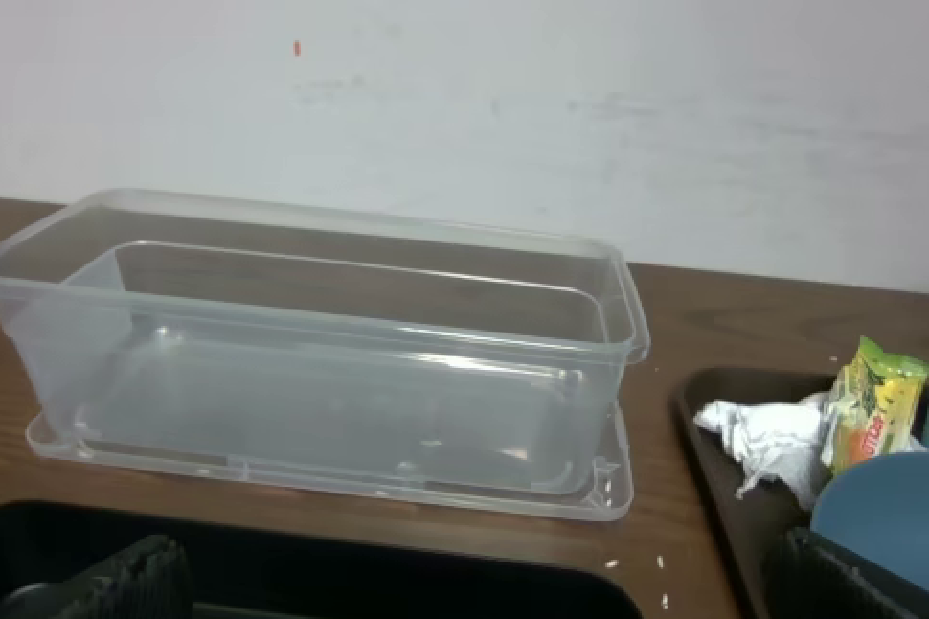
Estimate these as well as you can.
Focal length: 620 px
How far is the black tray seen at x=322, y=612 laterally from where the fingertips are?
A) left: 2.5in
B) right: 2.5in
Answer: A
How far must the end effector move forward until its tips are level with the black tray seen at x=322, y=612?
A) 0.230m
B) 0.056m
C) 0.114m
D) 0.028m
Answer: C
